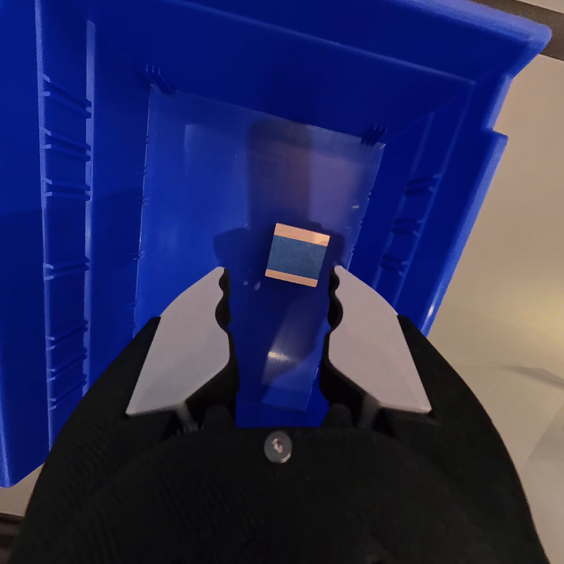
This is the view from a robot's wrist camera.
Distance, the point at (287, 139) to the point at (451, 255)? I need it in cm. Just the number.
14.5

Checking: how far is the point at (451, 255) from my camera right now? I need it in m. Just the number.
0.108

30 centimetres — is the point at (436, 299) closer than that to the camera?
yes

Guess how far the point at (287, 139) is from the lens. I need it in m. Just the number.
0.184

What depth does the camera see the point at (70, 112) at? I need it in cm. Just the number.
12.8

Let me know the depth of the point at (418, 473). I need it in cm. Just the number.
4.6

